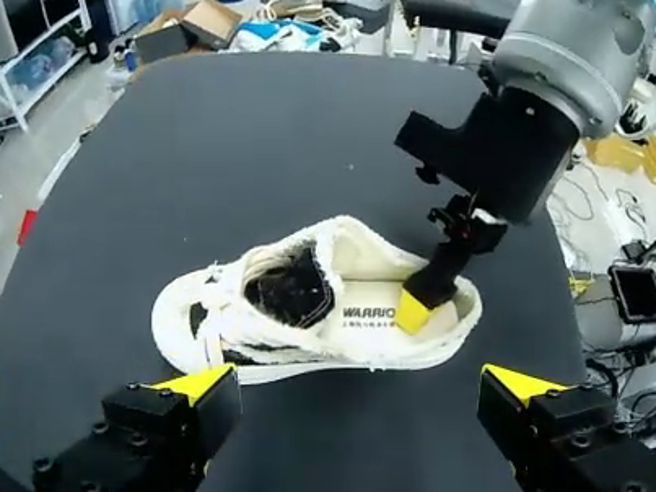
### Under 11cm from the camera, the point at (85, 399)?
no

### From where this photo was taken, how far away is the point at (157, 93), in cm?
The point at (157, 93) sits about 51.6cm away.

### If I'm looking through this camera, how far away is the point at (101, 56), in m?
Around 2.330m.

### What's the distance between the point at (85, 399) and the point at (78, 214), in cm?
About 23.9cm apart.

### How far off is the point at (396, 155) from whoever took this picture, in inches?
It's 16.3in away.

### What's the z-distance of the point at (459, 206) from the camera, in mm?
189mm or so.

